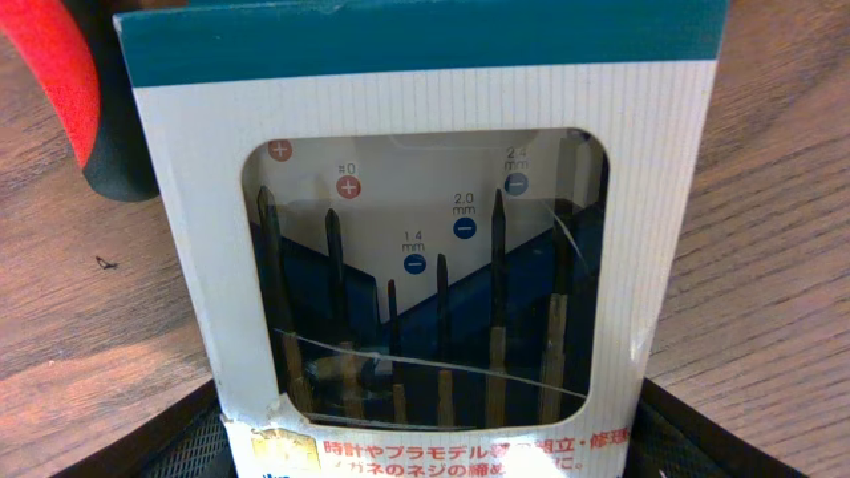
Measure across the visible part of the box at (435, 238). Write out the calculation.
Physical span ≈ 7.2 cm
Opposite edges: (175, 238), (676, 238)
Apparent span = 676 − 175 = 501 px
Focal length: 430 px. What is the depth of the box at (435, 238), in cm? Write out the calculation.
Distance from the camera = focal length × physical span / apparent span = 430 × 7.2 / 501 = 6.2 cm
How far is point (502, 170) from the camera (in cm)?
6.4
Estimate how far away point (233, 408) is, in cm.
7.2
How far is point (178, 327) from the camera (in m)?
0.093
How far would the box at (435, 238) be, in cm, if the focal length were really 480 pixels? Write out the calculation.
Distance from the camera = focal length × physical span / apparent span = 480 × 7.2 / 501 = 6.9 cm
